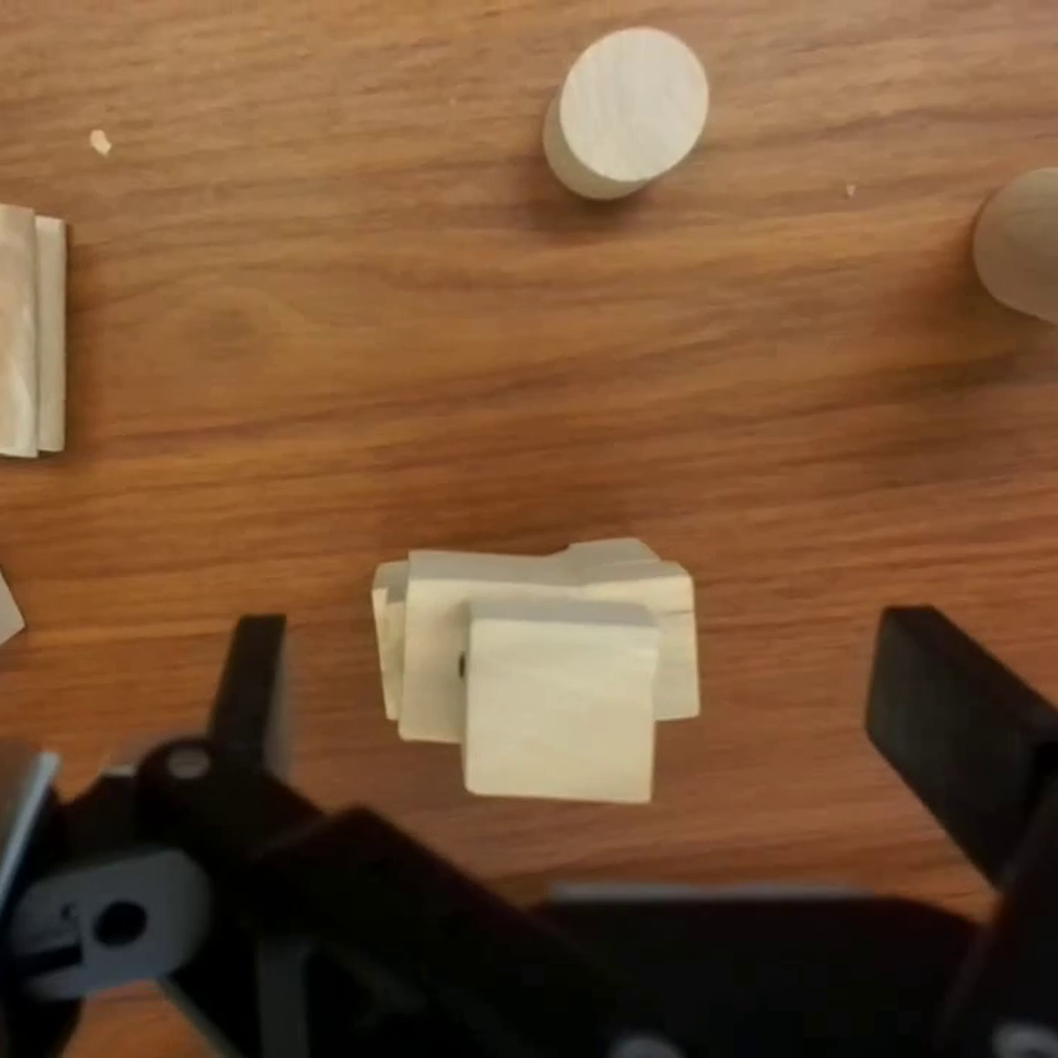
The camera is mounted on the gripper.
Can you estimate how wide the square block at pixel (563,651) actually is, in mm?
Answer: 29
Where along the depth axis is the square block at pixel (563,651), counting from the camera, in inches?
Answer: 6.8
